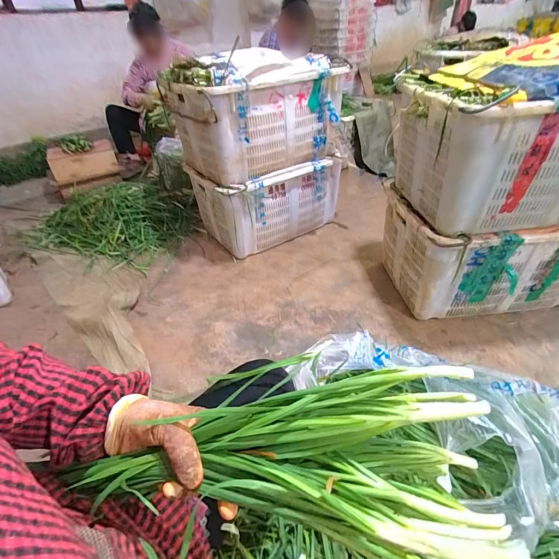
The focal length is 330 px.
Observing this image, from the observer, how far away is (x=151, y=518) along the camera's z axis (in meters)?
0.373

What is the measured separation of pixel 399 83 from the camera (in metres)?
0.976

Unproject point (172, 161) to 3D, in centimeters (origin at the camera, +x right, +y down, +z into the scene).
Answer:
(-60.3, -66.5, 184.8)

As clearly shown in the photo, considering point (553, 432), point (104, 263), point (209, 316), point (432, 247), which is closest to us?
point (553, 432)

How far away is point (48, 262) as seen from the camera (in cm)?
158.3

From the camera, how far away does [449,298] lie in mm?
1078

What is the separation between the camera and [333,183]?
1.587 meters

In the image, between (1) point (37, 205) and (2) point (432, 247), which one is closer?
(2) point (432, 247)

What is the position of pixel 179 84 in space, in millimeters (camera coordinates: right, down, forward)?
(-354, -691, 1162)

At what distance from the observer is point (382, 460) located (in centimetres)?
31.1

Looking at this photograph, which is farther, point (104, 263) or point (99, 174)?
point (99, 174)

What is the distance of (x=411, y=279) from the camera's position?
1139mm

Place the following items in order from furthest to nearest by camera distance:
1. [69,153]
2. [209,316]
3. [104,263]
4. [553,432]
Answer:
[69,153]
[104,263]
[209,316]
[553,432]

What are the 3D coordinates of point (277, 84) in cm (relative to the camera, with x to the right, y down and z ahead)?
(-0.9, -67.4, 113.2)

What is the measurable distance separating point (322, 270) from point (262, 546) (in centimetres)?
102.7

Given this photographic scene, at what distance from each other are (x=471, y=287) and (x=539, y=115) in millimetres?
535

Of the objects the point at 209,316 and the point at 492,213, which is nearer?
the point at 492,213

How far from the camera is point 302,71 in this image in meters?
1.201

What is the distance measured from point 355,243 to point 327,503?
1.498 meters

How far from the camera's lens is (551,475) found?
646 mm

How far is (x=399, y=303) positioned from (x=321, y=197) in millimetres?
631

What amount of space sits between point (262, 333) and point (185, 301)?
1.178 feet

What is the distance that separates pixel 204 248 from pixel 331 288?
0.689m
